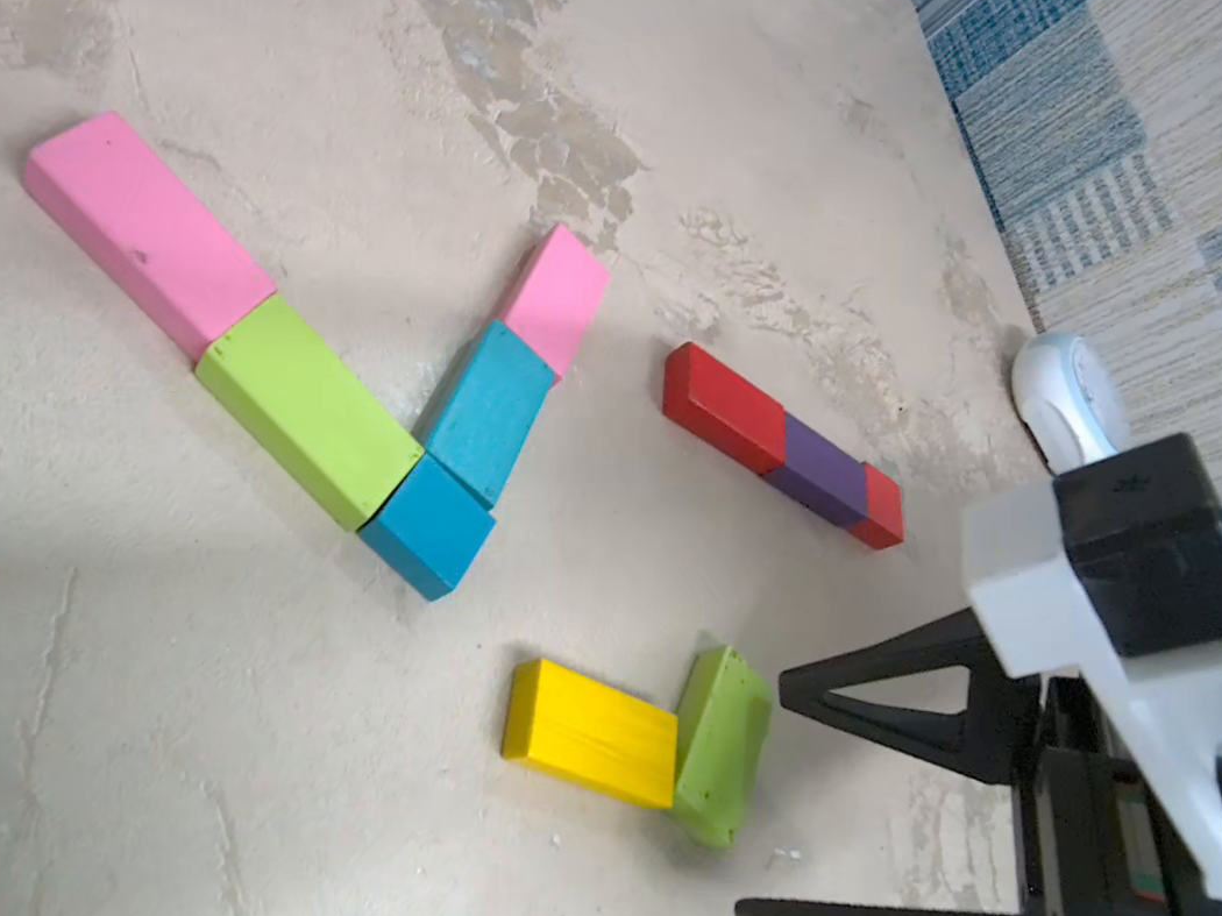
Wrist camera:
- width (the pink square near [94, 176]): 31 mm.
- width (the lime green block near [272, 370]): 31 mm.
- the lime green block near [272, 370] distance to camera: 212 mm.
